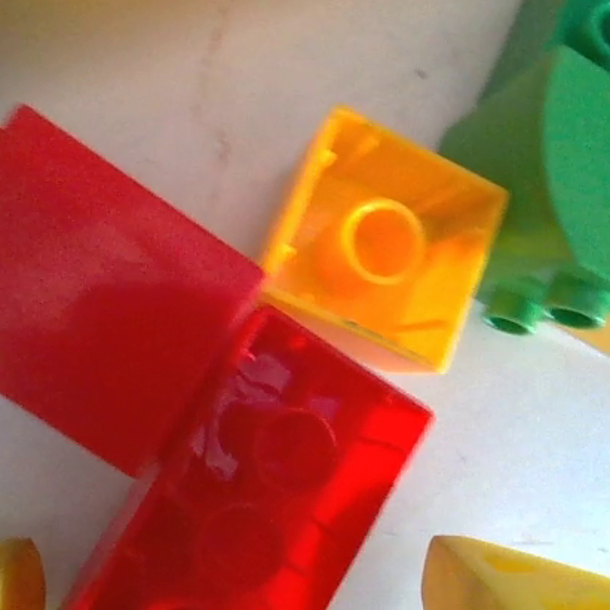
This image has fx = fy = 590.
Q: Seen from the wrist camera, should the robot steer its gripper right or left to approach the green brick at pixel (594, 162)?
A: right
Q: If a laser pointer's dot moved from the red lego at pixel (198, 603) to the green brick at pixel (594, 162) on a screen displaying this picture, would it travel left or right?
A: right
